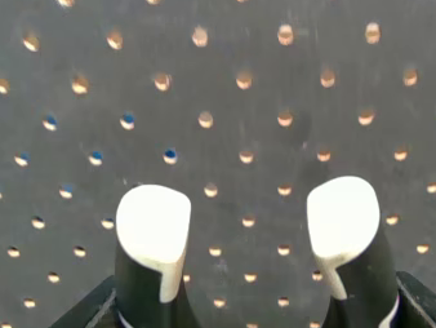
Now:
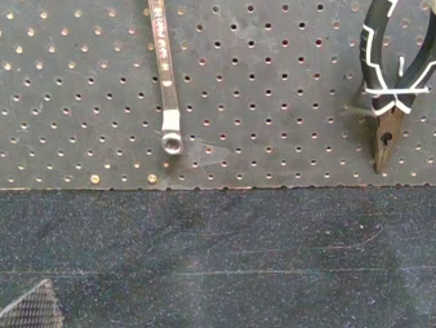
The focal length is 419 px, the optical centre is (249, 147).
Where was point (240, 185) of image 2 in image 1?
out of view
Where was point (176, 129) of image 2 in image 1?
out of view
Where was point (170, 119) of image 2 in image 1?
out of view
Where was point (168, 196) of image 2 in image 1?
out of view
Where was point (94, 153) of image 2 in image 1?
out of view
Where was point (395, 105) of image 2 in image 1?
out of view
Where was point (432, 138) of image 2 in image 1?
out of view
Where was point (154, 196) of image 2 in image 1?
out of view
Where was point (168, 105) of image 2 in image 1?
out of view
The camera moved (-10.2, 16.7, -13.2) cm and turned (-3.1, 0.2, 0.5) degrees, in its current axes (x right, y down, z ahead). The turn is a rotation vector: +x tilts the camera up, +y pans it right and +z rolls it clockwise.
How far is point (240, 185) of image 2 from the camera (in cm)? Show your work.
In image 1: out of view, so can't triangulate
Depth by eye ≈ 37.8 cm
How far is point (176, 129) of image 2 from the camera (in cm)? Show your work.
In image 1: out of view, so can't triangulate
Depth by eye ≈ 33.0 cm
